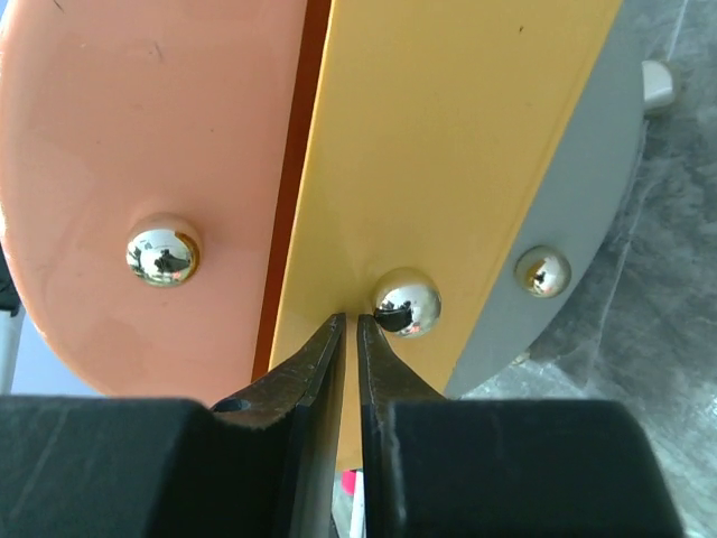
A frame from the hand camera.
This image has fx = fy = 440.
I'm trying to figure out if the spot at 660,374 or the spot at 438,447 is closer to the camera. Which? spot at 438,447
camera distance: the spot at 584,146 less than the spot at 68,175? No.
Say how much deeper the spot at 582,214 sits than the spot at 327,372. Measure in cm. 8.4
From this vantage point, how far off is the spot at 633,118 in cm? 17.1
